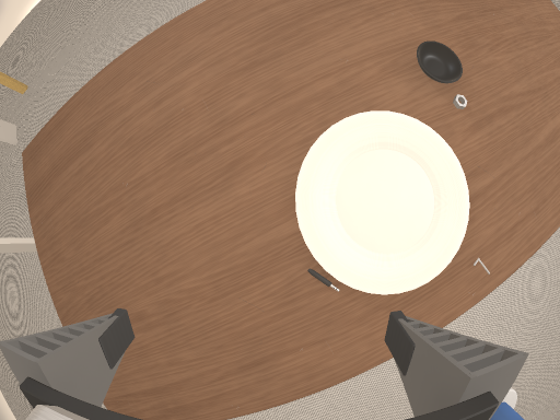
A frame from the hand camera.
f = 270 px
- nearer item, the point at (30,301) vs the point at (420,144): the point at (420,144)
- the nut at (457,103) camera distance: 31.2 cm
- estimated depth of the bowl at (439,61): 32.4 cm
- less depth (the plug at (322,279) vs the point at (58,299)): the plug at (322,279)
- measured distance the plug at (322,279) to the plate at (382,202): 12.2 cm
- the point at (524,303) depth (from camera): 102.4 cm
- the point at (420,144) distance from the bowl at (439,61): 15.9 cm
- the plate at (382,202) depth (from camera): 32.2 cm
